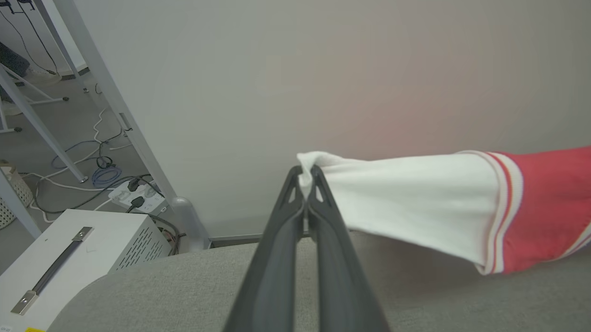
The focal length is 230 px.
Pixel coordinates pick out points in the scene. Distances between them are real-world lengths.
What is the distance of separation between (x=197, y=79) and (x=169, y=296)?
0.284 m

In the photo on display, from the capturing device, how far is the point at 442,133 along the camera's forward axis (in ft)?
1.355

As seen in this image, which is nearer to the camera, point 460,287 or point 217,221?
point 460,287

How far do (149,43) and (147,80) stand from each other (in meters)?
0.055

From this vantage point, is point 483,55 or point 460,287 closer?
point 460,287

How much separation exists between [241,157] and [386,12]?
12.58 inches

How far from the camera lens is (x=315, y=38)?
303mm

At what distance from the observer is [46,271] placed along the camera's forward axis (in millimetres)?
467

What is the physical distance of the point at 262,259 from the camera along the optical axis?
0.064m

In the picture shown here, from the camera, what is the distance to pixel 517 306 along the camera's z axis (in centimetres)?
21.1

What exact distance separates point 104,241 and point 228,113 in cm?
45.5

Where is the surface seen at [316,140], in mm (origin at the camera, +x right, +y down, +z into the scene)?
(37, -47, 411)

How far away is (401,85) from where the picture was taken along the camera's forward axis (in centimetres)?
35.1

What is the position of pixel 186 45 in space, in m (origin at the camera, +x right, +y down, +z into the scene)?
(-0.148, -0.165, 0.303)

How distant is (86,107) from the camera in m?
1.549

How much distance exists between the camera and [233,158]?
43.2 cm

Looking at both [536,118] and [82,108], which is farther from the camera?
[82,108]

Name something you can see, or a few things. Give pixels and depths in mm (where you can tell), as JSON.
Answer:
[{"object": "garment", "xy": [419, 203]}, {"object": "handle", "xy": [56, 265], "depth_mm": 479}, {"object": "plain grey wall", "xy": [325, 66], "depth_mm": 328}]
